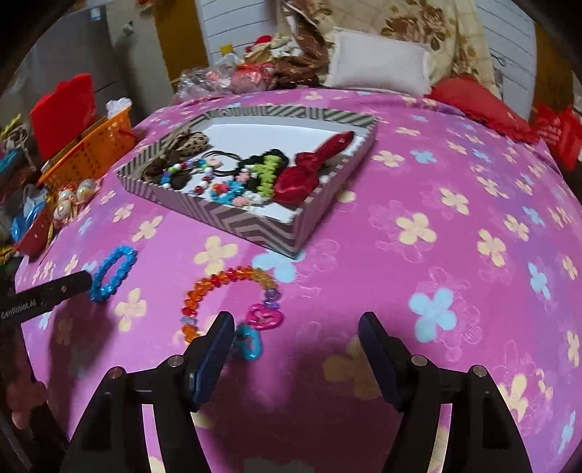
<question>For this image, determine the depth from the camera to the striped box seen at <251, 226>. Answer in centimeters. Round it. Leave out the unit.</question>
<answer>15</answer>
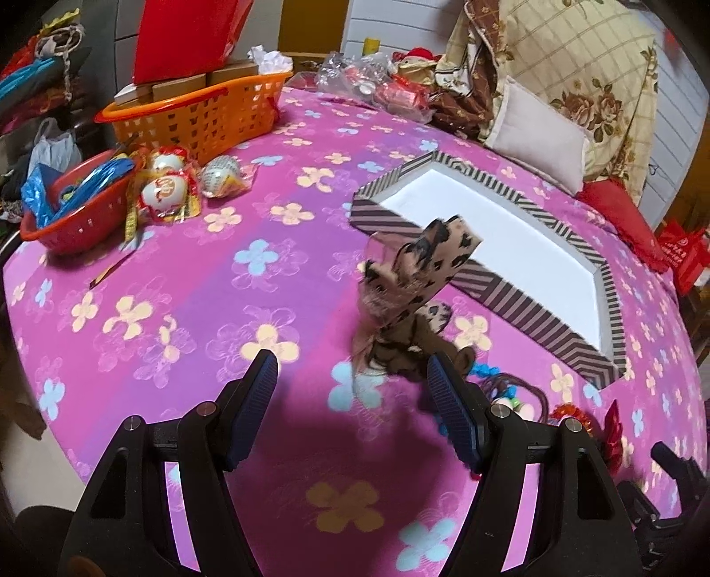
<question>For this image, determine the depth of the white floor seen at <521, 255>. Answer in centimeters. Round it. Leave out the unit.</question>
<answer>29</answer>
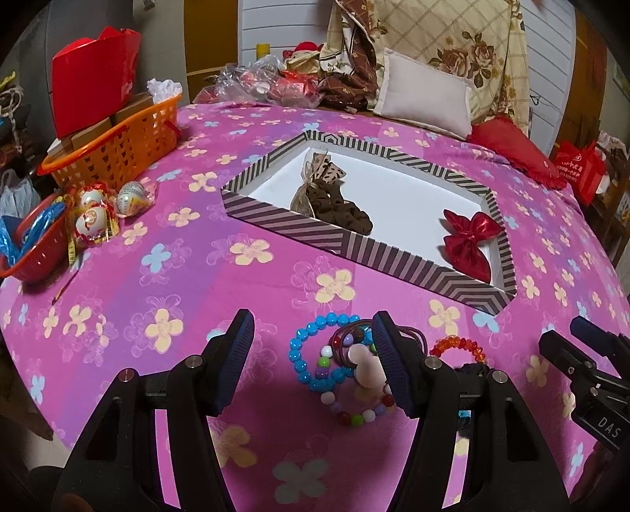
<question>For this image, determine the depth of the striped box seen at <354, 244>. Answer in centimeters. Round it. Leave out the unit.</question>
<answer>22</answer>
